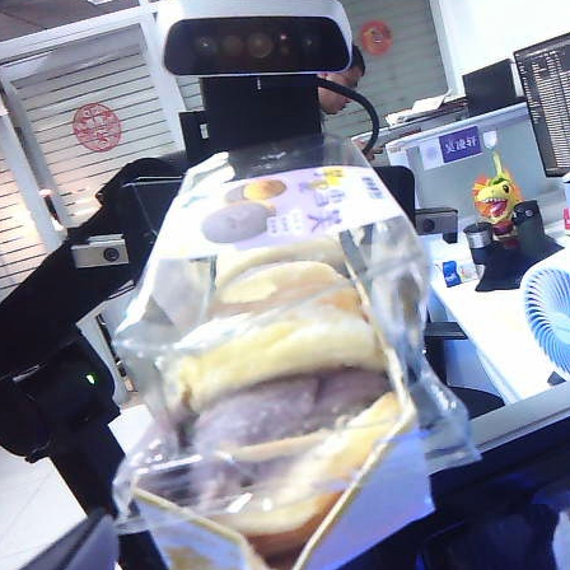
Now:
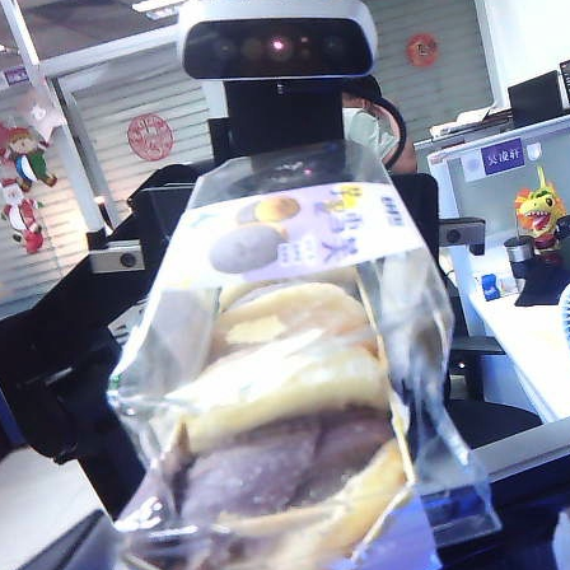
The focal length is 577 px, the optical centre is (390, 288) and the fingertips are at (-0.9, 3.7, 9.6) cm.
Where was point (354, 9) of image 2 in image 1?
[330, 8]
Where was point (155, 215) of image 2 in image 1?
[140, 209]
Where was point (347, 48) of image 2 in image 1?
[325, 46]
